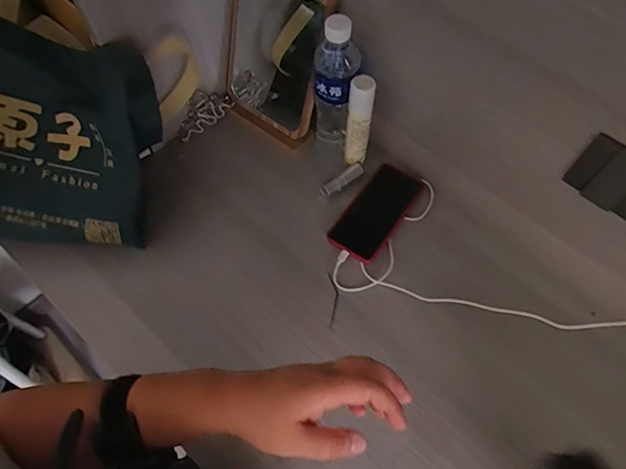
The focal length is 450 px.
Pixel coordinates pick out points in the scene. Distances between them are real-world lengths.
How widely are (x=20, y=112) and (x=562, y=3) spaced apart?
0.691 m

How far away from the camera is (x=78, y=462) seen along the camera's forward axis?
1.118 ft

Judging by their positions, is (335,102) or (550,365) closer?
(550,365)

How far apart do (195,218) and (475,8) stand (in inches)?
18.56

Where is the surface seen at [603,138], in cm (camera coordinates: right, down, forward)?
(29.0, -9.6, 44.1)

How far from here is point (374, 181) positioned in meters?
0.680

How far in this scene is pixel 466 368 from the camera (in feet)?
1.799

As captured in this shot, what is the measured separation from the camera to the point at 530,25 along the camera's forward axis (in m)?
0.590

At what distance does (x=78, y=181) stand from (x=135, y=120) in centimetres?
10.6

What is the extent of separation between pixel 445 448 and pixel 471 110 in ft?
1.520

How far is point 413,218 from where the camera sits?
660 millimetres

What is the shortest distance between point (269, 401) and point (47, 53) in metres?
0.486

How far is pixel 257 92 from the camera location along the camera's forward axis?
0.782m

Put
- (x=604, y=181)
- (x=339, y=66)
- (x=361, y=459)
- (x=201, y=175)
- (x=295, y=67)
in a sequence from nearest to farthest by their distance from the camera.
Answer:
1. (x=604, y=181)
2. (x=361, y=459)
3. (x=339, y=66)
4. (x=201, y=175)
5. (x=295, y=67)

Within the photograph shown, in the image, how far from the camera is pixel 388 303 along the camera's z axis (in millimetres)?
597

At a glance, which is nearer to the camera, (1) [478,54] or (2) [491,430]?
(2) [491,430]

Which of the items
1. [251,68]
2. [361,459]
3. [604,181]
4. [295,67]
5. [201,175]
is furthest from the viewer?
[295,67]

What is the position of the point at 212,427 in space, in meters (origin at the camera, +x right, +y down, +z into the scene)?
(-0.079, 0.152, 0.351)

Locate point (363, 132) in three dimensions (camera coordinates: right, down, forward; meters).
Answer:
(0.071, -0.143, 0.628)

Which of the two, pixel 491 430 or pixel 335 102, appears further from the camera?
pixel 335 102

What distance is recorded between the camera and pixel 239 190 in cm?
67.0

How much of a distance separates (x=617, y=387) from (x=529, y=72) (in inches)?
16.82

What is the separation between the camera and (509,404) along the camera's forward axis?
533 millimetres
